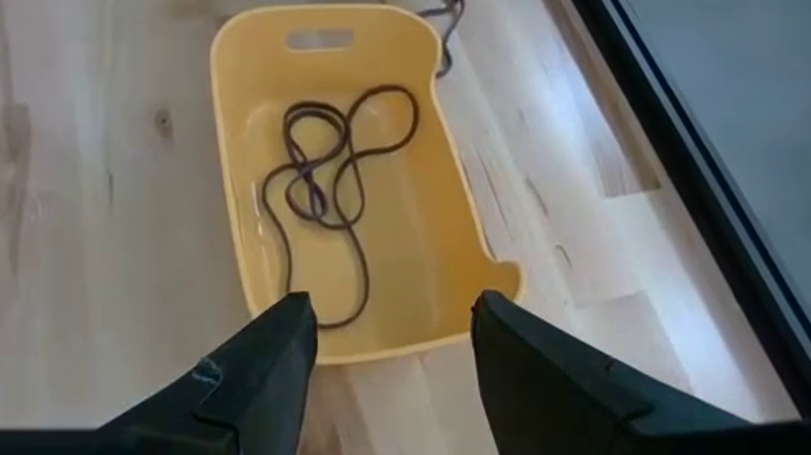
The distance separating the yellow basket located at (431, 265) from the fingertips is 14.4 cm.
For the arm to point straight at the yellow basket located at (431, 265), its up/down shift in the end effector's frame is 4.9 cm down.
